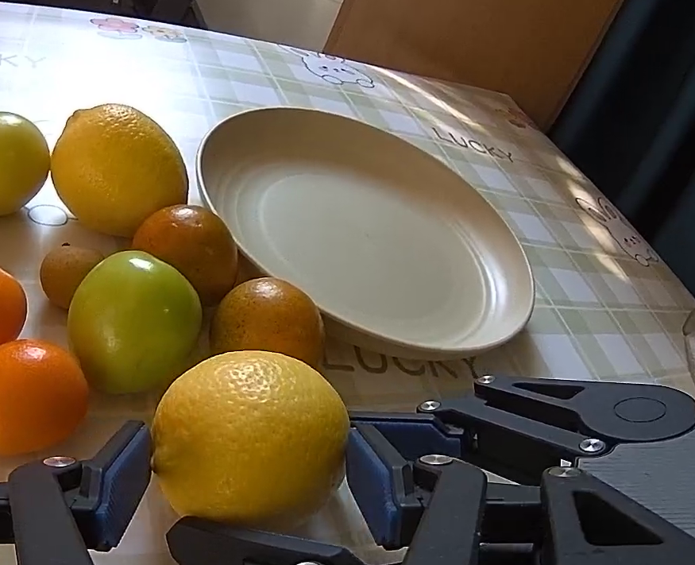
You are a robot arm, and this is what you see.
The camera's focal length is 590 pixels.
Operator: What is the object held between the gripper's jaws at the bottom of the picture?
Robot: It is a yellow lemon.
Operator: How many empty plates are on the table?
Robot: Just one
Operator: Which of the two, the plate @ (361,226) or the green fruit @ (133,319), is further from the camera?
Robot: plate
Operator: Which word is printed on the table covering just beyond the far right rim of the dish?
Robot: Lucky
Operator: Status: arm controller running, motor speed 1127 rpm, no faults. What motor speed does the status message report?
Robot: 1127 rpm
